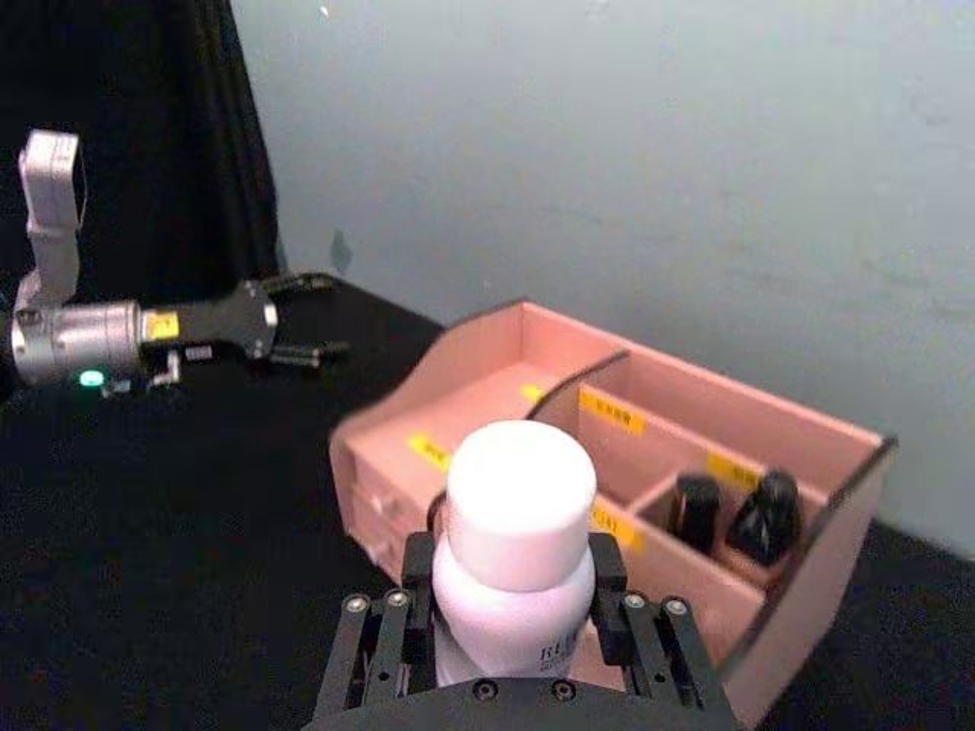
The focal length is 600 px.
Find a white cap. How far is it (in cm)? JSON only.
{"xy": [520, 478], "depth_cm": 12.5}
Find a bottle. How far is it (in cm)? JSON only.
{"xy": [512, 559], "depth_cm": 12.2}
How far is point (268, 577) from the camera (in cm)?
41.6
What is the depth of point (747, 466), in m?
0.31
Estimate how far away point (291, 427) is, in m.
0.58
